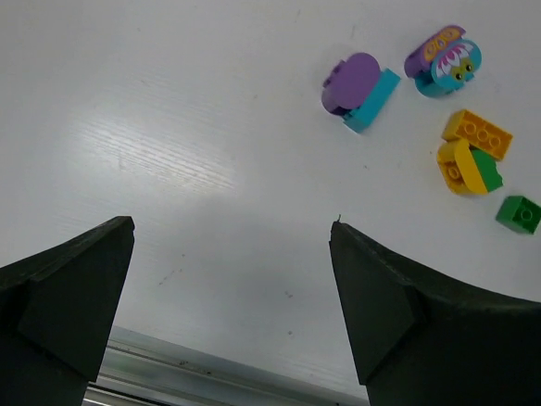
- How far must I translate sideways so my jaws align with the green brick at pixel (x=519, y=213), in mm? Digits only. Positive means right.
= 305
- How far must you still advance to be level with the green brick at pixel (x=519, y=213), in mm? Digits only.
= 148
